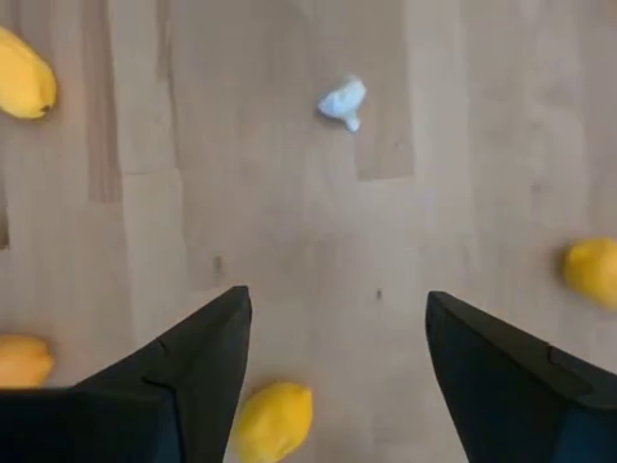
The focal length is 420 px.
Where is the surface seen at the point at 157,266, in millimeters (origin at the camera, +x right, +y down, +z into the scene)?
(-120, 28, 330)

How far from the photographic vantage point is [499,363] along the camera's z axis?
0.244 ft

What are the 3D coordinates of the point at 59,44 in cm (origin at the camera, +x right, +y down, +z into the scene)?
(-19.8, -14.9, 32.8)

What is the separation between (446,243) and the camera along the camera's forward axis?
335 mm

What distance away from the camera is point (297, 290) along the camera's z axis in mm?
332

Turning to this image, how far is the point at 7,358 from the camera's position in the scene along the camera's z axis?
0.290m

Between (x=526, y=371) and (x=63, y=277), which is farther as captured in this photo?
(x=63, y=277)

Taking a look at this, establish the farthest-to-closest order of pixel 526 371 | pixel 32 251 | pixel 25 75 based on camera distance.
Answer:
pixel 32 251 → pixel 25 75 → pixel 526 371

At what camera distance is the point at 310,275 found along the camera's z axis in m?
0.333

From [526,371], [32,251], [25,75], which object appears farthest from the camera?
[32,251]

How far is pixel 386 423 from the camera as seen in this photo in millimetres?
333

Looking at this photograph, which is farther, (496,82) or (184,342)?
(496,82)

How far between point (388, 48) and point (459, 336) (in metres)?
0.299

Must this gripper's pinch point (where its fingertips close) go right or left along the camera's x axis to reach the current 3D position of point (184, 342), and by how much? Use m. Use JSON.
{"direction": "left", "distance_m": 0.031}

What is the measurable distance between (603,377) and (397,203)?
27.4cm

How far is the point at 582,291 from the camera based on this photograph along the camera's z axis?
1.031 ft

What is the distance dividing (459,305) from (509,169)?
0.920ft

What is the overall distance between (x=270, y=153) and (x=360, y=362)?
0.593 ft

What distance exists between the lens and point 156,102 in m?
0.330

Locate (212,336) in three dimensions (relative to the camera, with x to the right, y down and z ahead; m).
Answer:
(-0.017, 0.019, 0.074)

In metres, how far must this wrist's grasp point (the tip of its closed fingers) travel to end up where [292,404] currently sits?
0.215

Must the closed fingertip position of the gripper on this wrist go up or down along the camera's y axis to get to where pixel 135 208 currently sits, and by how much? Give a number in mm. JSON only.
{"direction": "up", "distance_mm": 37}

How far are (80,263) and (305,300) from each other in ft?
0.596

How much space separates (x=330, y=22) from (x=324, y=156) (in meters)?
0.107

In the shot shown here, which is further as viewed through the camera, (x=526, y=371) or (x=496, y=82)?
(x=496, y=82)

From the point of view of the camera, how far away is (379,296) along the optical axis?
13.13 inches

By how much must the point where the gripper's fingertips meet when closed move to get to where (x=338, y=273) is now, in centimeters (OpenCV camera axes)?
(1.4, 1.4, 22.4)
